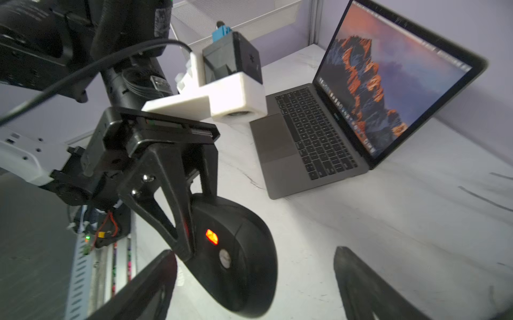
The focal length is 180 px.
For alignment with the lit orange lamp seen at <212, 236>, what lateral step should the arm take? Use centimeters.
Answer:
2.7 cm to the left
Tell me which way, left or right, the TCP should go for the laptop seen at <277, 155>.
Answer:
Right
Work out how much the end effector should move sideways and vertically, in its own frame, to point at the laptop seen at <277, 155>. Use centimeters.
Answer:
5.4 cm to the right, then 9.9 cm down
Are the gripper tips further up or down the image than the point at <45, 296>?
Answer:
Up
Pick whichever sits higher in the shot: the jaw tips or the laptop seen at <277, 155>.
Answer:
The laptop seen at <277, 155>
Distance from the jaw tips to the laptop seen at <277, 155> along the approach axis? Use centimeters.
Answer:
31.7 cm
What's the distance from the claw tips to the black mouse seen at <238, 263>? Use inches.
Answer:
0.5 in
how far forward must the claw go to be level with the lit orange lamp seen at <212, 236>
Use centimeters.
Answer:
1.9 cm
